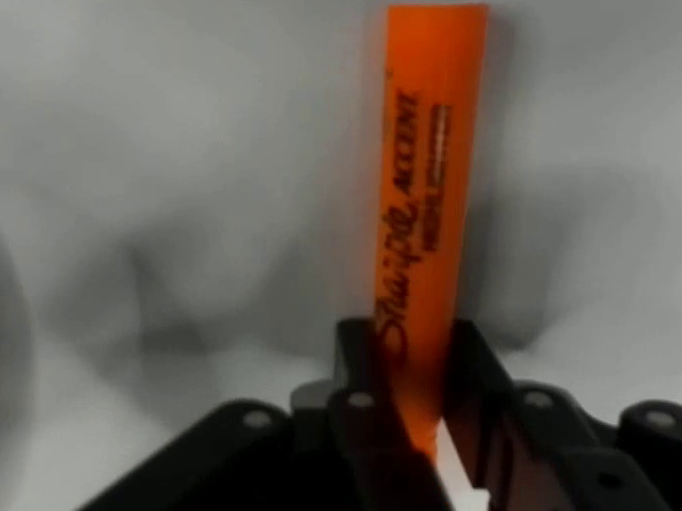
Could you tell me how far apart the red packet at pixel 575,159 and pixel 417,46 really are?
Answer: Can't see any red packet.
